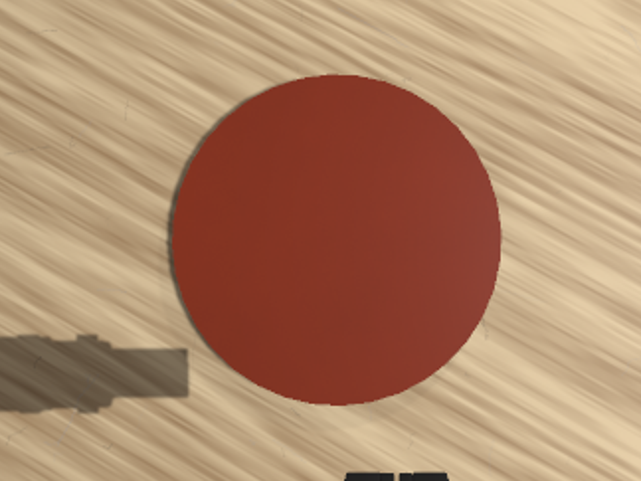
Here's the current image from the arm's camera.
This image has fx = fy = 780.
The camera is separated from the coaster at column 337, row 240 by 22.0 cm.
The photo places the spot at pixel column 505, row 96 at a depth of 21.7 cm.
From where the picture was taken, the spot at pixel column 210, row 254 is about 22.4 cm away.
A string stretched from the spot at pixel column 131, row 101 to the coaster at column 337, row 240 would measure 7.3 cm.
Seen from the camera, the spot at pixel column 50, row 289 lies at a depth of 23.4 cm.
From where the picture was taken, the spot at pixel column 262, row 454 is about 22.8 cm away.
